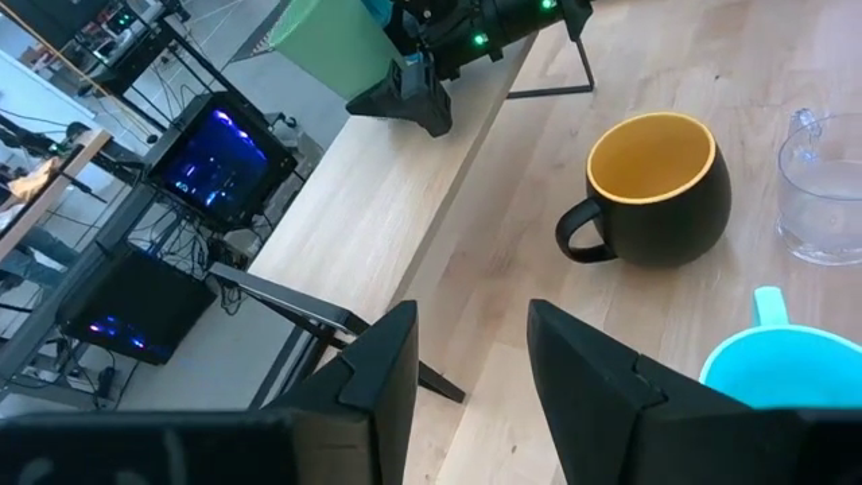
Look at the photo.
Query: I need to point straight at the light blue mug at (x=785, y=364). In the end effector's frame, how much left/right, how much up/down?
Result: 7.7 inches right and 3.8 inches down
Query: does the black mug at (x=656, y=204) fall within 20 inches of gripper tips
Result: yep
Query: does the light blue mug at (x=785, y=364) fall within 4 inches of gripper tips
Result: nope
